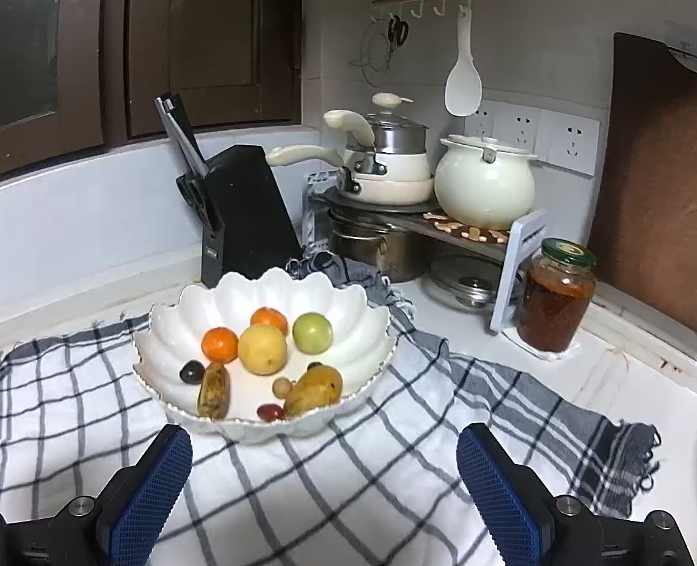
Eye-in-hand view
From the camera, how far is the jar?
=> 17.5 in
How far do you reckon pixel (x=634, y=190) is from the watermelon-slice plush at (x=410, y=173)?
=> not in frame
Is there a rack in this image? Return a boolean.
=> true
How far is it from the green apple at (x=313, y=332) over to pixel (x=583, y=218)?
=> 18.3 in
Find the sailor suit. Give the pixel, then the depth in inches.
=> not in this picture
Give a pixel on a checked cloth, and its distance along the optical axis in inches.
=> (x=348, y=513), 10.4 in
